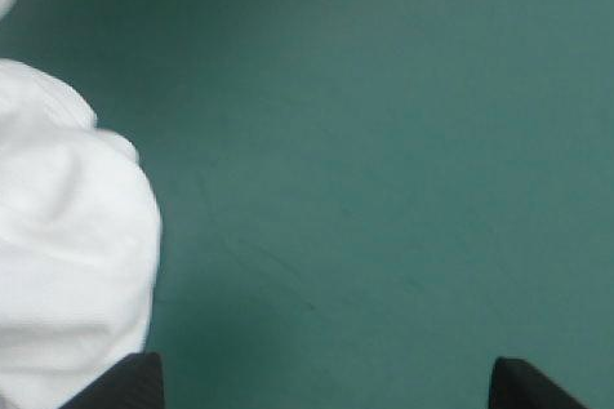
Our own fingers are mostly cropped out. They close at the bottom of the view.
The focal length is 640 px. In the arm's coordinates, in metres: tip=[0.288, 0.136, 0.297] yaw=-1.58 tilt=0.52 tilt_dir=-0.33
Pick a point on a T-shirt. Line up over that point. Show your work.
T-shirt: at (13, 239)
Spot straight below the gripper: (246, 345)
Gap right in the image ≈ -0.100 m
Gap up in the image ≈ 0.045 m
Image right, in the arm's axes = (cos(yaw), sin(yaw)) = (cos(-1.58), sin(-1.58)) = (-0.009, -1.000)
Image up, in the arm's axes = (-sin(yaw), cos(yaw)) = (1.000, -0.009)
Move = gap right × image right + gap up × image up = -0.100 × (-0.009, -1.000) + 0.045 × (1.000, -0.009) = (0.046, 0.100) m
Target = tip + move = (0.288, 0.136) + (0.046, 0.100) = (0.334, 0.236) m
Length of the move = √(0.046² + 0.100²) = 0.110 m
Lined up to begin with (within 0.02 m)? 0.110 ≥ 0.02, so no
